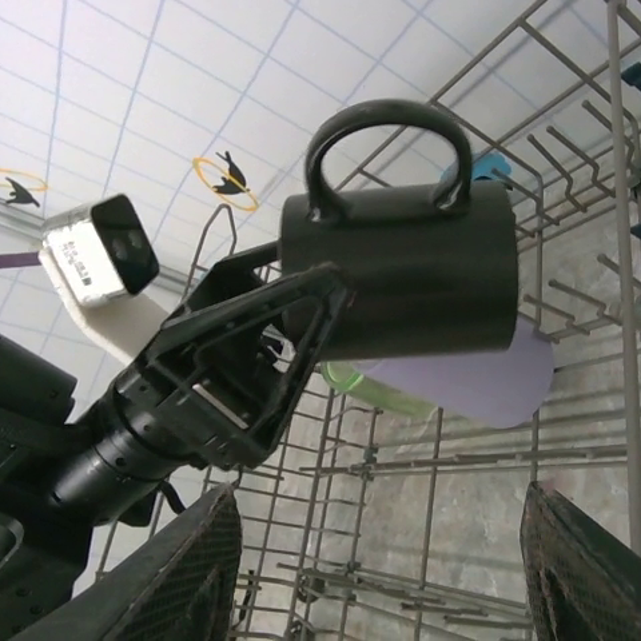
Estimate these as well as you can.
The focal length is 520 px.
**Question:** Would swinging the camera left bring the black mug closer to the middle of the image? Return JSON.
**Answer:** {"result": "no"}

**Question:** Suppose a fan blew on the black mug from the side that faces away from the centre of the picture. Which way would it get pushed, left or right? Return JSON.
**Answer:** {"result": "left"}

